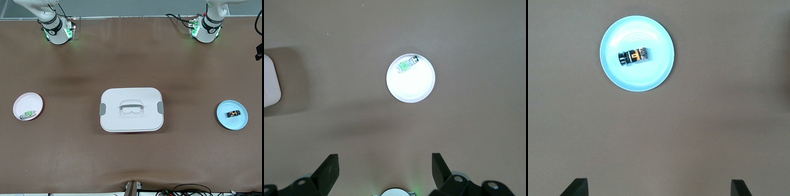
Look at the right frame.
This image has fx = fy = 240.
### I'm about to grab the plate located at (641, 77). How wide is it?
1) 19 cm
2) 35 cm
3) 67 cm
1

### What's the z-distance of the plate located at (641, 77) from the camera?
1) 34 cm
2) 62 cm
2

